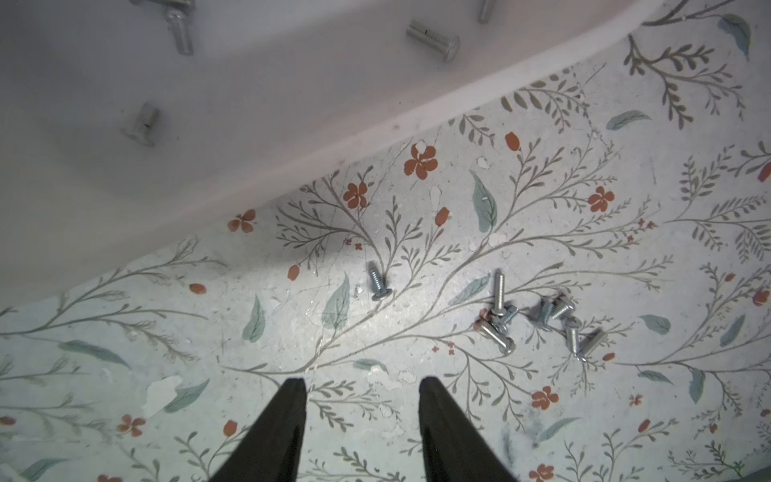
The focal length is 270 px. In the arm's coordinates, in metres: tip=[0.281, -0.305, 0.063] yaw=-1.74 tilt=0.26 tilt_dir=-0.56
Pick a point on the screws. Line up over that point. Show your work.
Screws: at (378, 284)
Where the gripper would land: (359, 310)
Gap right in the image ≈ 0.011 m
Gap up in the image ≈ 0.014 m
Image right, in the arm's axes = (cos(yaw), sin(yaw)) = (cos(-1.74), sin(-1.74)) = (-0.168, -0.986)
Image up, in the arm's axes = (-sin(yaw), cos(yaw)) = (0.986, -0.168)
Move = gap right · image right + gap up · image up = 0.011 · (-0.168, -0.986) + 0.014 · (0.986, -0.168) = (0.012, -0.013) m
Target = tip + move = (0.281, -0.305) + (0.012, -0.013) = (0.293, -0.318) m
Length of the move = √(0.012² + (-0.013)²) = 0.018 m
Lined up already (within 0.02 m)? 0.018 < 0.02, so yes
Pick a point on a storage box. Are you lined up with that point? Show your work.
Storage box: at (291, 103)
Where the gripper would land: (359, 310)
Gap right in the image ≈ -0.029 m
Gap up in the image ≈ 0.099 m
Image right, in the arm's axes = (cos(yaw), sin(yaw)) = (cos(-1.74), sin(-1.74)) = (-0.168, -0.986)
Image up, in the arm's axes = (-sin(yaw), cos(yaw)) = (0.986, -0.168)
Move = gap right · image right + gap up · image up = -0.029 · (-0.168, -0.986) + 0.099 · (0.986, -0.168) = (0.102, 0.012) m
Target = tip + move = (0.281, -0.305) + (0.102, 0.012) = (0.383, -0.293) m
Length of the move = √(0.102² + 0.012²) = 0.103 m
Lined up (within 0.02 m)? 0.103 ≥ 0.02, so no
